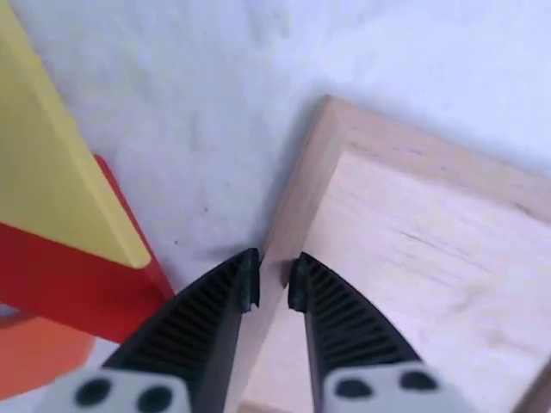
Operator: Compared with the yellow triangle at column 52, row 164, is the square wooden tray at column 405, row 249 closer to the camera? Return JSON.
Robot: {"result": false}
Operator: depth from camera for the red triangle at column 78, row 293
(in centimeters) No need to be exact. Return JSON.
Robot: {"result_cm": 11}
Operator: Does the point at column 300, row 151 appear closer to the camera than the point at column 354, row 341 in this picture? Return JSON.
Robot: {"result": false}
